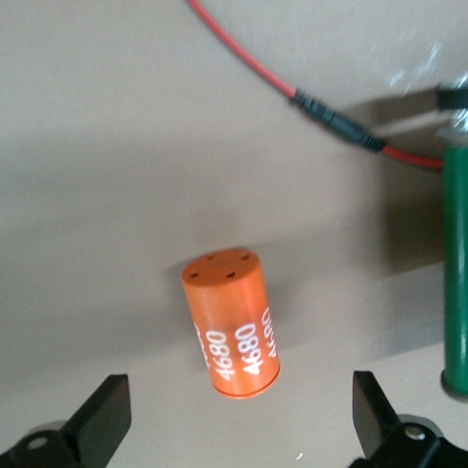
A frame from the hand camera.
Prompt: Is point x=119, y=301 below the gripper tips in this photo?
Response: no

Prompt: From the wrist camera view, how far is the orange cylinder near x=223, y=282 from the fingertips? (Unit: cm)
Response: 5.4 centimetres

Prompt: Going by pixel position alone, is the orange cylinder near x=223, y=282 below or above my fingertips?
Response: above

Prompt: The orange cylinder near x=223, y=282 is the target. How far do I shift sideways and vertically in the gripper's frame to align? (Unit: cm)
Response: 1.3 centimetres to the left and 3.6 centimetres up

